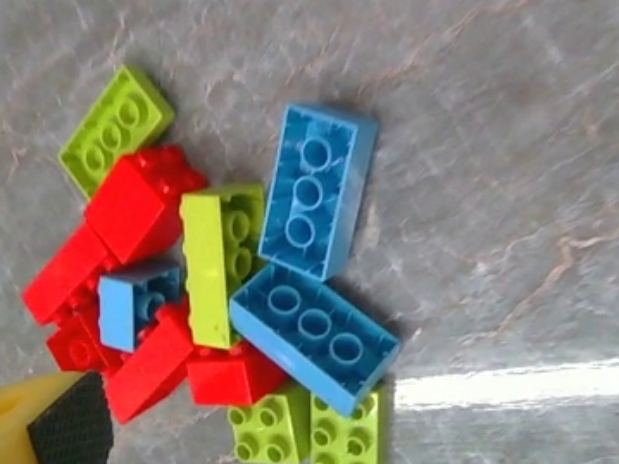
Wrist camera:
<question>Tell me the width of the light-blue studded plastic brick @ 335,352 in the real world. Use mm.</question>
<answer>36 millimetres</answer>
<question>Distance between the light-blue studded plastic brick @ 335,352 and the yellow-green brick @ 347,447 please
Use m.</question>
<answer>0.044 metres</answer>
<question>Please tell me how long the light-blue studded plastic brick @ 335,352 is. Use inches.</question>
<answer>2.6 inches</answer>
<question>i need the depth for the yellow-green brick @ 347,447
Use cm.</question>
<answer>27.9 centimetres</answer>
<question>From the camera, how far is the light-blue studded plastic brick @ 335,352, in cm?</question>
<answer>26.9 centimetres</answer>
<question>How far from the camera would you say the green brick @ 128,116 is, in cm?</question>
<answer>31.2 centimetres</answer>
